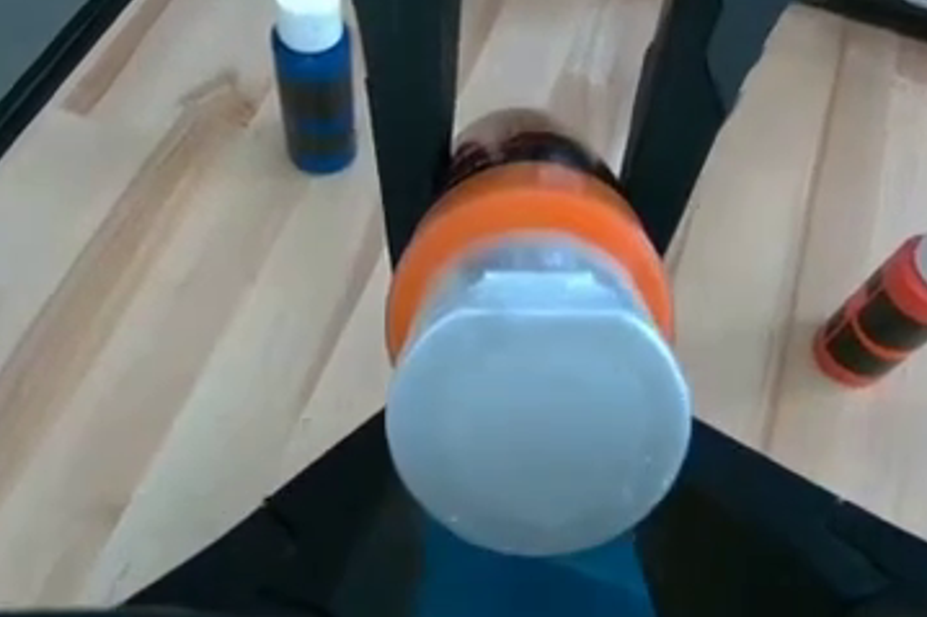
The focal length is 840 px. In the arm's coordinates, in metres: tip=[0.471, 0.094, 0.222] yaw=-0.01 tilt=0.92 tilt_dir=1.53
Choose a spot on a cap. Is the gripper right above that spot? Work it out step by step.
Cap: at (540, 409)
Going straight down, the gripper lands at: (545, 440)
Error right in the picture ≈ -0.005 m
Error up in the picture ≈ -0.011 m (measured in the arm's xy plane; from this camera angle, the point appears above the landing spot)
Picture right, in the arm's axes = (cos(yaw), sin(yaw)) = (cos(-0.01), sin(-0.01)) = (1.000, -0.010)
Picture up, in the arm's axes = (-sin(yaw), cos(yaw)) = (0.010, 1.000)
Move = error right × picture right + error up × picture up = -0.005 × (1.000, -0.010) + (-0.011) × (0.010, 1.000) = (-0.005, -0.011) m
Goal = tip + move = (0.471, 0.094) + (-0.005, -0.011) = (0.466, 0.083) m
Length of the move = √((-0.005)² + (-0.011)²) = 0.012 m
Lined up (within 0.02 m)? 0.012 < 0.02, so yes
